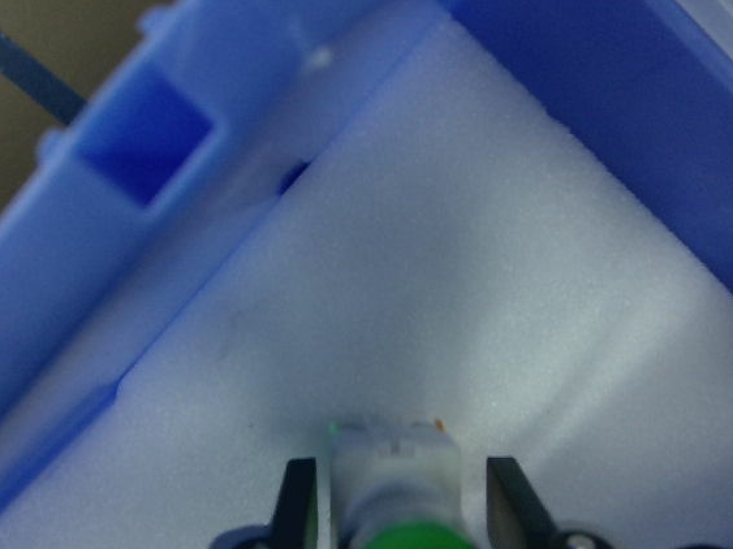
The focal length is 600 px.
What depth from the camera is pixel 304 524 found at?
12.5cm

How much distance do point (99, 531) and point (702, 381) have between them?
0.212 m

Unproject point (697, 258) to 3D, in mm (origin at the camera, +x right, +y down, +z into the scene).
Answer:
(110, -5, 201)

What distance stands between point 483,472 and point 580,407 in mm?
40

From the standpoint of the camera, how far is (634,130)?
0.174m

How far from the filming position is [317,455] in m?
0.203

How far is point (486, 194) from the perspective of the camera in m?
0.193

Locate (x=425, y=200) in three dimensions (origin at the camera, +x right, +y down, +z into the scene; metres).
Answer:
(0.019, -0.024, 0.192)

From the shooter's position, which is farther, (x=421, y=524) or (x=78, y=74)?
(x=78, y=74)

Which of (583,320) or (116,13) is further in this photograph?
(583,320)

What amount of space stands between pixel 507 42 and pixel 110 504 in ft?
0.644

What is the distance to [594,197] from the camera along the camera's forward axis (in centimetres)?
19.5

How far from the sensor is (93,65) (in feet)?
0.597

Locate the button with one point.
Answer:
(408,511)

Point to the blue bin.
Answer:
[133, 206]

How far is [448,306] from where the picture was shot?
0.650 ft

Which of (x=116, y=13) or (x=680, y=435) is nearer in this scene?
(x=116, y=13)

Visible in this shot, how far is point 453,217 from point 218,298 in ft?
0.263

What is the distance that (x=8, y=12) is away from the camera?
0.583ft
